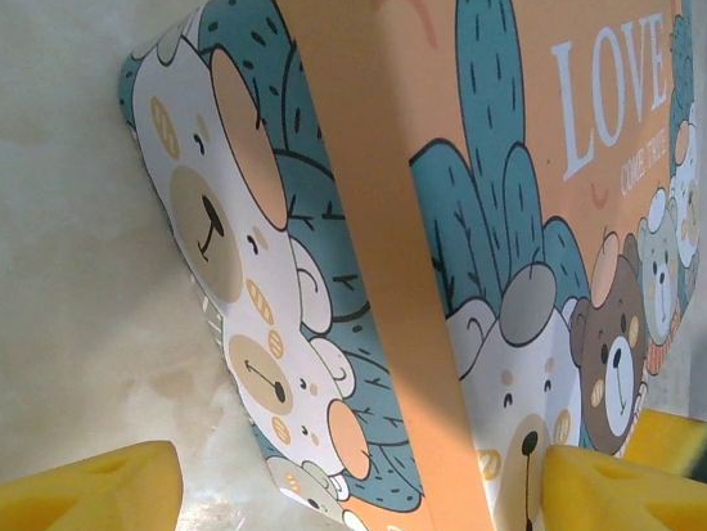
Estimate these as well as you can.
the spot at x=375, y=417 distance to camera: 0.083m
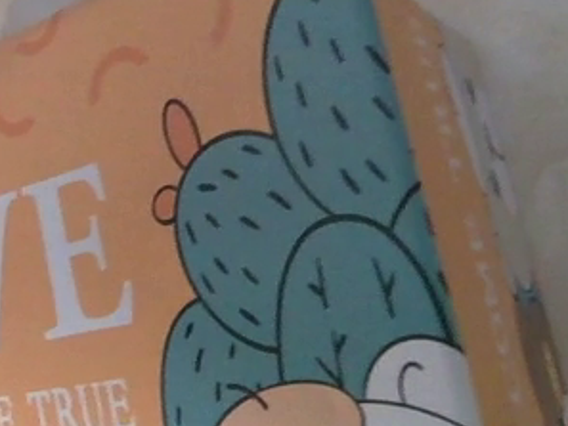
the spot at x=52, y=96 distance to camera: 0.113m
